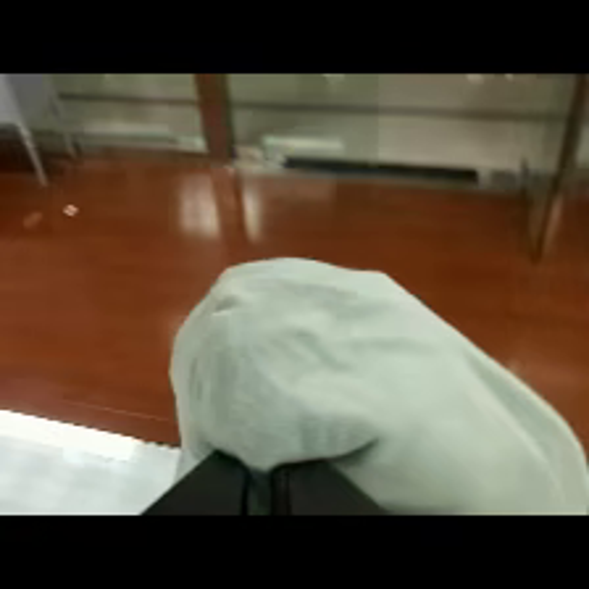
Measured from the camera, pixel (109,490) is 78.8 cm away.
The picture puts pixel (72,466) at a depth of 81.9 cm.
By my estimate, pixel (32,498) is 78.8 cm from the camera.
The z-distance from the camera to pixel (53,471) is 81.5 cm.
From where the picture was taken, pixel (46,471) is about 81.6 cm away.
